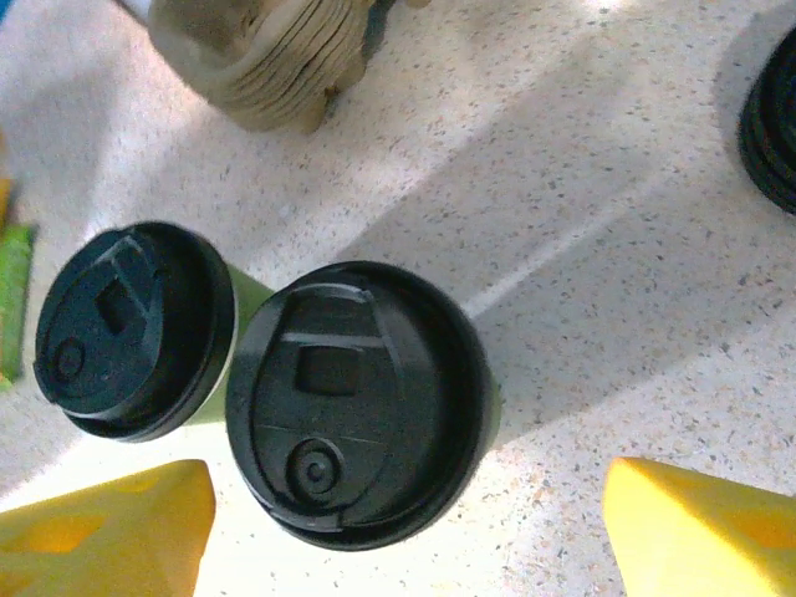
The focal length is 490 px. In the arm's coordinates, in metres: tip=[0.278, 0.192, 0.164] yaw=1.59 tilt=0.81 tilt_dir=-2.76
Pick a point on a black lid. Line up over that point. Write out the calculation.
Black lid: at (137, 330)
Where the gripper would land: (462, 473)
Gap right in the image: about -0.112 m
Gap up in the image: about 0.047 m
Image right, in the arm's axes = (cos(yaw), sin(yaw)) = (cos(1.59), sin(1.59)) = (-0.019, 1.000)
Image up, in the arm's axes = (-sin(yaw), cos(yaw)) = (-1.000, -0.019)
Move = gap right * image right + gap up * image up = -0.112 * (-0.019, 1.000) + 0.047 * (-1.000, -0.019) = (-0.045, -0.113) m
Goal = tip + move = (0.278, 0.192) + (-0.045, -0.113) = (0.233, 0.079) m
Distance to move = sqrt((-0.045)^2 + (-0.113)^2) = 0.122 m
Lined up before the move (within 0.02 m)? 0.122 >= 0.02, so no
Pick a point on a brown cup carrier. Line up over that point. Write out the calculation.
Brown cup carrier: at (266, 61)
Where the gripper would land: (462, 473)
Gap right in the image: about -0.096 m
Gap up in the image: about 0.192 m
Image right, in the arm's axes = (cos(yaw), sin(yaw)) = (cos(1.59), sin(1.59)) = (-0.019, 1.000)
Image up, in the arm's axes = (-sin(yaw), cos(yaw)) = (-1.000, -0.019)
Move = gap right * image right + gap up * image up = -0.096 * (-0.019, 1.000) + 0.192 * (-1.000, -0.019) = (-0.190, -0.100) m
Goal = tip + move = (0.278, 0.192) + (-0.190, -0.100) = (0.088, 0.092) m
Distance to move = sqrt((-0.190)^2 + (-0.100)^2) = 0.215 m
Lined up before the move (within 0.02 m)? 0.215 >= 0.02, so no
